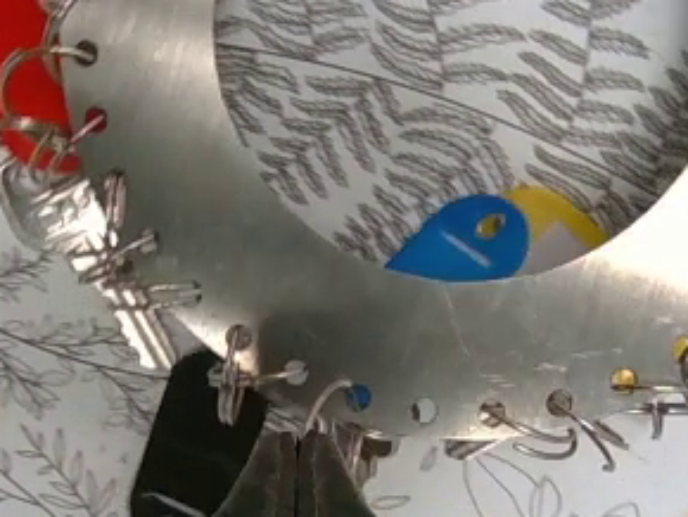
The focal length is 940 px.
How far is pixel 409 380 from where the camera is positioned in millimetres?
179

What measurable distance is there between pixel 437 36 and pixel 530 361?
0.064 m

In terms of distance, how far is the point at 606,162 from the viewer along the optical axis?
0.597ft

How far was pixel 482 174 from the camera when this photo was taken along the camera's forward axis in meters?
0.184

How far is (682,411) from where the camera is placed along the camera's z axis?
0.189 meters

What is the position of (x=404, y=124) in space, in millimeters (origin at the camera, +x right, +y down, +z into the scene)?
(11, -25, 182)

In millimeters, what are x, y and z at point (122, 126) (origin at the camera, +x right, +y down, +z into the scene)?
(-42, -25, 178)

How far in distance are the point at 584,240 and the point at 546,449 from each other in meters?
0.045

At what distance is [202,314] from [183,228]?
0.056ft

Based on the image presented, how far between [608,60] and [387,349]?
0.068 m

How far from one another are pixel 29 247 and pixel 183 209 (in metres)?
0.035

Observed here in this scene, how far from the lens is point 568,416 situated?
0.585ft

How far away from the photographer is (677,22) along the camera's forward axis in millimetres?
177

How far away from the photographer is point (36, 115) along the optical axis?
0.595 ft

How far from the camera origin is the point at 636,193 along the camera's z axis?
0.600ft

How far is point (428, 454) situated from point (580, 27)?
8.9cm

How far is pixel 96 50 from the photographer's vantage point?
176 millimetres

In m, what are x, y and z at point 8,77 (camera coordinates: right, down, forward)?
(-0.065, -0.035, 0.180)

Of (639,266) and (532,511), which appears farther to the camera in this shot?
(532,511)
